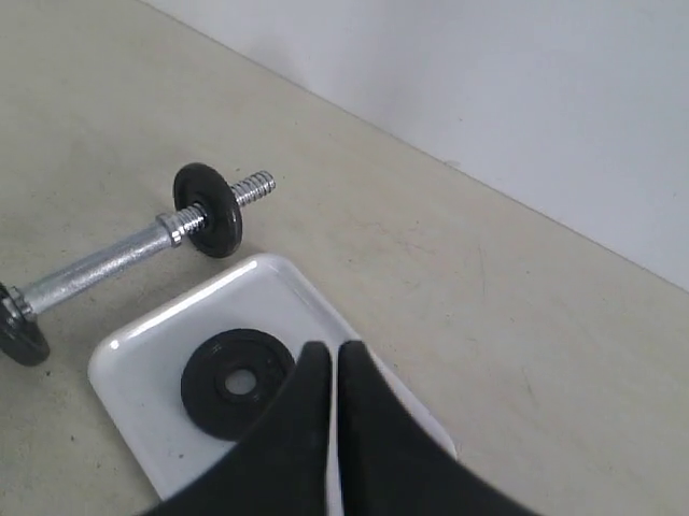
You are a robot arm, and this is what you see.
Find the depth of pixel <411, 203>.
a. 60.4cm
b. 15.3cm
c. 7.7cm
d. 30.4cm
a
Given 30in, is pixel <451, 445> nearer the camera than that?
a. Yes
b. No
a
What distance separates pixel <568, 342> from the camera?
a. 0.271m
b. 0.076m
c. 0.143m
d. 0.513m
d
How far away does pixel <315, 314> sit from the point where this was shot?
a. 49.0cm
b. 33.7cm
a
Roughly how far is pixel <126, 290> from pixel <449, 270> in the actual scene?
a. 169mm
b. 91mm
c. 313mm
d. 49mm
c
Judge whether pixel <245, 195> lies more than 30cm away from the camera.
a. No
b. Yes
b
